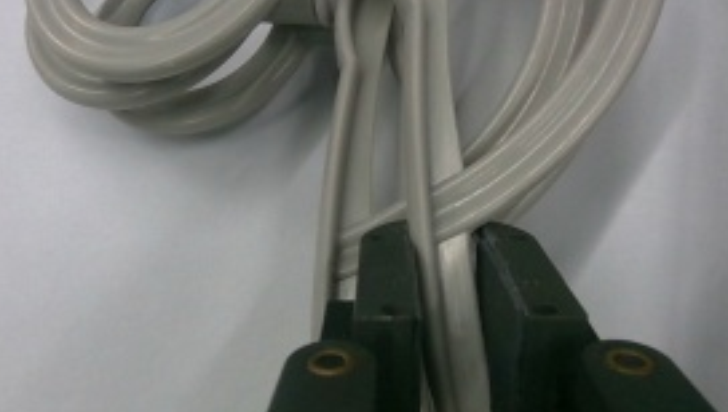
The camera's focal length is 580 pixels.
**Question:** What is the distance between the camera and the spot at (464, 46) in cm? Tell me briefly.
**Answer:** 13.6 cm or so.

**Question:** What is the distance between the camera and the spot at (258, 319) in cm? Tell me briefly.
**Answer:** 13.2 cm or so.

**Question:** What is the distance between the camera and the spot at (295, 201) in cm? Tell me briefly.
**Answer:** 14.0 cm or so.

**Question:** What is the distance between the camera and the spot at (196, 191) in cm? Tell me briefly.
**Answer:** 14.5 cm or so.

